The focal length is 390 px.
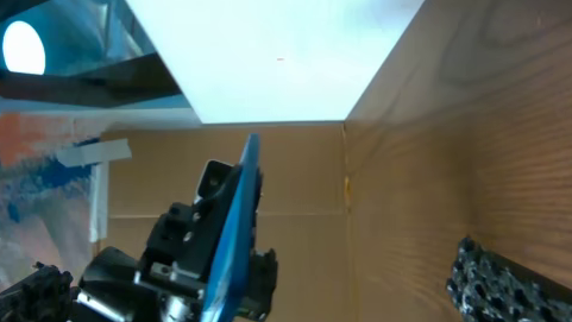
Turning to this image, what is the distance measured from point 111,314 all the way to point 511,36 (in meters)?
0.391

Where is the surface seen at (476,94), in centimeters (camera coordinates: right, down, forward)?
(17.1, -6.1, 36.5)

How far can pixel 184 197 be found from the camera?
0.906 metres

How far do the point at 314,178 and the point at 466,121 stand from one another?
1.871ft

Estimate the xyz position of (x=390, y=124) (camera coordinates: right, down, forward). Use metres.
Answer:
(0.160, -0.058, 0.614)

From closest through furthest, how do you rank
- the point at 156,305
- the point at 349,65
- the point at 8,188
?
the point at 156,305, the point at 349,65, the point at 8,188

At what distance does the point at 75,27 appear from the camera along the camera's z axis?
603 mm

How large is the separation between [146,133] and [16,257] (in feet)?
1.378

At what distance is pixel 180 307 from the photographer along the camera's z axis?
0.928 ft

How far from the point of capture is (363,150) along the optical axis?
2.579ft

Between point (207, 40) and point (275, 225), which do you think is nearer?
point (207, 40)

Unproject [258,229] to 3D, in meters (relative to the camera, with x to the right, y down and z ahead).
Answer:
(-0.066, 0.162, 0.918)

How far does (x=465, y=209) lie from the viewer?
39.4cm

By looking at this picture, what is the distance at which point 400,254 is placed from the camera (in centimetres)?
58.3

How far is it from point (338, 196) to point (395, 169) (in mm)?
348

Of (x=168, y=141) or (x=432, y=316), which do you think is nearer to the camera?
(x=432, y=316)

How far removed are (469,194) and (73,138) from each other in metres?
0.879

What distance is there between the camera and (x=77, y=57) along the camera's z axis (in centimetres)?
70.1

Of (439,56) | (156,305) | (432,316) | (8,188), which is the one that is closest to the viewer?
(156,305)

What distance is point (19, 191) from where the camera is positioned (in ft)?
2.864

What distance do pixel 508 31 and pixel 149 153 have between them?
79.3 centimetres

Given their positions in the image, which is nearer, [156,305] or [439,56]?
[156,305]

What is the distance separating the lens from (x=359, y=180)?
818 millimetres
